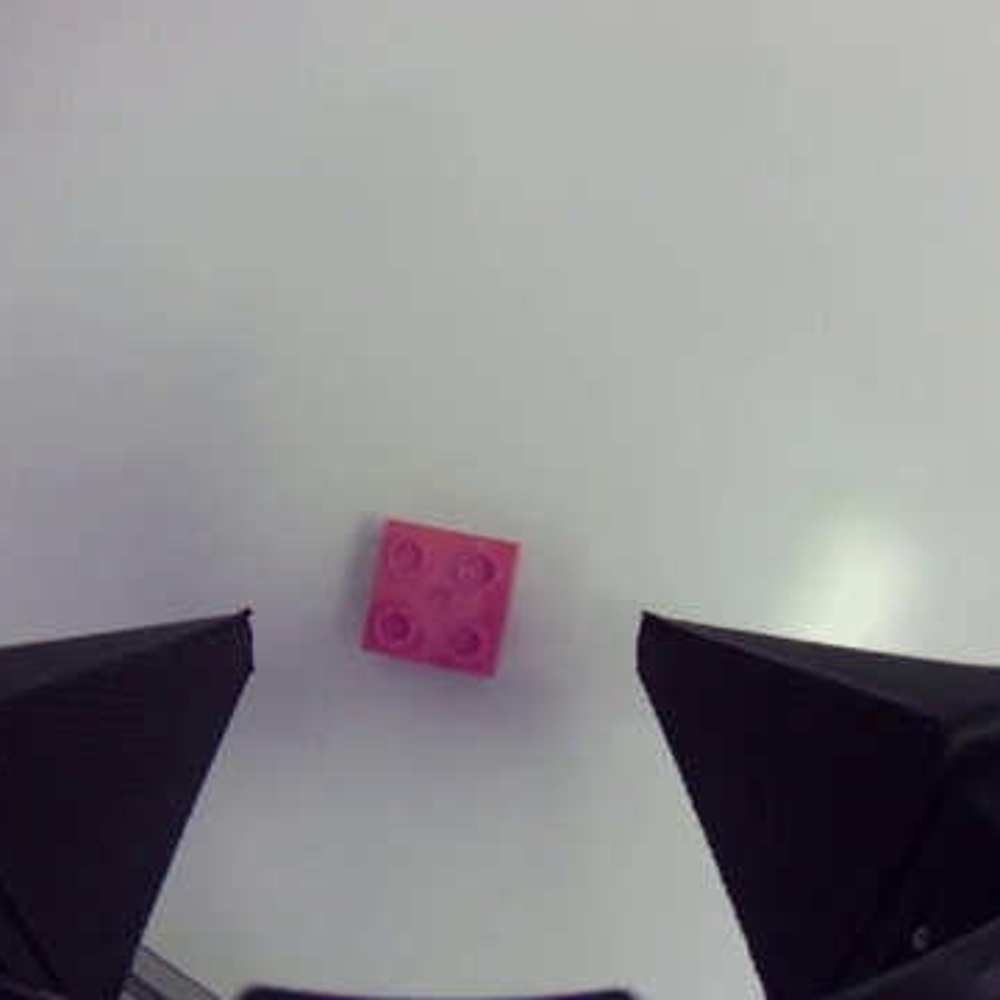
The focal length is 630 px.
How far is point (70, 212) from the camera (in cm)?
20.1
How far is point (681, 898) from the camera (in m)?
0.137
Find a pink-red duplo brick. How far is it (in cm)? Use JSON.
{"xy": [440, 595], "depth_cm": 13.9}
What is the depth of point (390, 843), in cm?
15.0
